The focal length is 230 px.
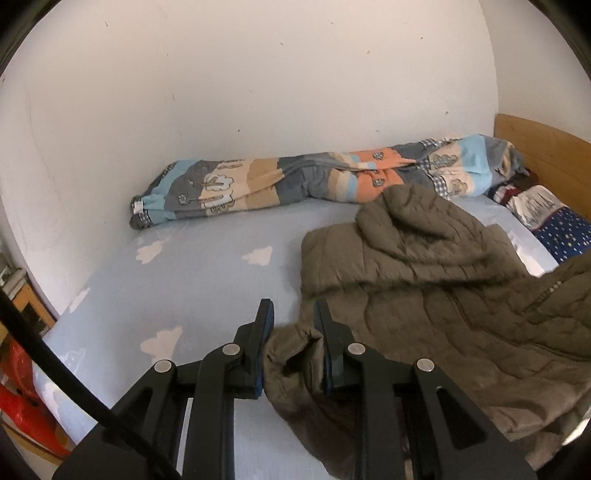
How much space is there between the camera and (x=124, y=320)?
0.388 meters

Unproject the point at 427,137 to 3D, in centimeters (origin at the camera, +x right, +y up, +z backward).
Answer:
(75.1, 62.0, -101.0)

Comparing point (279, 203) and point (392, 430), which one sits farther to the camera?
point (279, 203)

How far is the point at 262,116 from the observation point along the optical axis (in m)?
1.057

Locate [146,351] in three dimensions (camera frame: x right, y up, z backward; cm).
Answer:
(-27.1, -19.1, -32.3)

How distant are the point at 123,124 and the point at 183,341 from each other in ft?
3.150

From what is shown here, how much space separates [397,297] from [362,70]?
3.737ft

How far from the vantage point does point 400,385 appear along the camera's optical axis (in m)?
0.061

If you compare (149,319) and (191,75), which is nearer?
(149,319)

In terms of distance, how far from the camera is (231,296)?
17.23 inches

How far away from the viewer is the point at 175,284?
0.486 metres

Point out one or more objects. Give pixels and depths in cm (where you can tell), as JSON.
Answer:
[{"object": "bed", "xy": [192, 280], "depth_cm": 49.4}, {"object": "rolled patchwork duvet", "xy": [295, 181], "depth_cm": 75.7}, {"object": "wooden headboard", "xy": [539, 144]}, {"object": "olive quilted jacket", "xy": [443, 288], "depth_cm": 33.0}]

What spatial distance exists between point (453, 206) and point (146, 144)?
1229 millimetres

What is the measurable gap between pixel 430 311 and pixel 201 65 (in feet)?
4.781

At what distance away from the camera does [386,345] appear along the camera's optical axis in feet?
0.875

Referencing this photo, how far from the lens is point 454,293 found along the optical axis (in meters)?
0.316

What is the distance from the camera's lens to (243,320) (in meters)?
0.380
